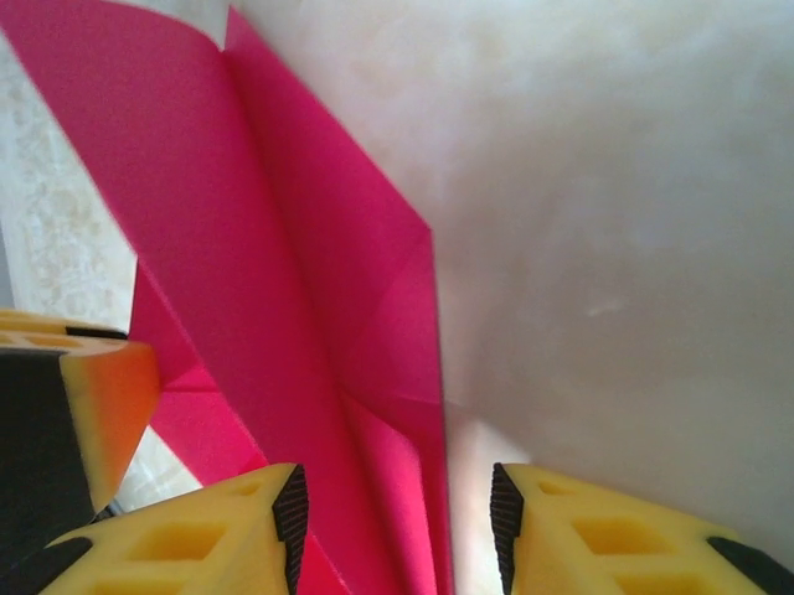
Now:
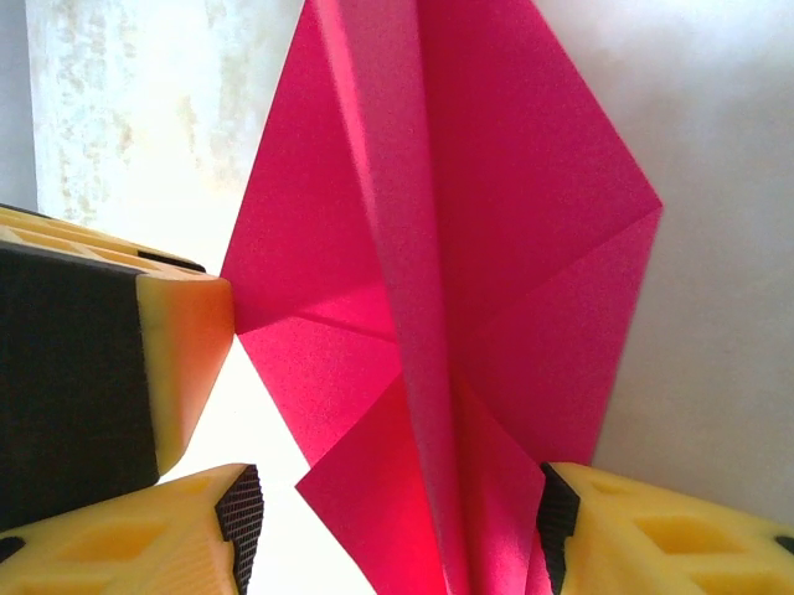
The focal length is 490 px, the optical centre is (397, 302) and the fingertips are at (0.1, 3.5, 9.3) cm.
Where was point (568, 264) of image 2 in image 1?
[389, 287]
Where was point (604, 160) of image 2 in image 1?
[389, 201]
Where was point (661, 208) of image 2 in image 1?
[431, 231]
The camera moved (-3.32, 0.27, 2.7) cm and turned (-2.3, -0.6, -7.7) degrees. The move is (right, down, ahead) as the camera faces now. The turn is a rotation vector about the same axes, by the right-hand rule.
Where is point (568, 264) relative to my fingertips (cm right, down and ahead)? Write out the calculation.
Same point in image 1: (389, 287)
Lens distortion: small
Without the rotation = (389, 287) rotated by (2.3, 0.6, 7.7) degrees = (398, 267)
Disparity in x = 398 − 568 = -170 px
Pixels from centre = 398 − 397 = 1 px
Depth = (focal length × move right − pixels from centre × move ahead) / disparity = (490 × (-3.32) − 1 × 2.7) / (-170) = (-1626.8 − 2.7) / (-170) = -1629.5 / (-170) = 9.6 cm
Right of the camera = (x − centre x) × depth / focal length = (568 − 397) × 9.6 / 490 = 3.4 cm
Down from the camera = (y − centre y) × depth / focal length = (264 − 302) × 9.6 / 490 = -0.7 cm
Offset = (right, down, depth) − fingertips = (3.4, -0.7, 9.6) − (0.1, 3.5, 9.3) = (3.3, -4.2, 0.3) cm
Between the fingers? no
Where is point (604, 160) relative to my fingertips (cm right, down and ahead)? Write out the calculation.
Same point in image 1: (389, 201)
Lens distortion: small
Without the rotation = (389, 201) rotated by (2.3, 0.6, 7.7) degrees = (409, 181)
Disparity in x = 409 − 604 = -195 px
Pixels from centre = 409 − 397 = 12 px
Depth = (focal length × move right − pixels from centre × move ahead) / disparity = (490 × (-3.32) − 12 × 2.7) / (-195) = (-1626.8 − 32.4) / (-195) = -1659.2 / (-195) = 8.5 cm
Right of the camera = (x − centre x) × depth / focal length = (604 − 397) × 8.5 / 490 = 3.6 cm
Down from the camera = (y − centre y) × depth / focal length = (160 − 302) × 8.5 / 490 = -2.5 cm
Offset = (right, down, depth) − fingertips = (3.6, -2.5, 8.5) − (0.1, 3.5, 9.3) = (3.5, -6.0, -0.8) cm
Between the fingers? no
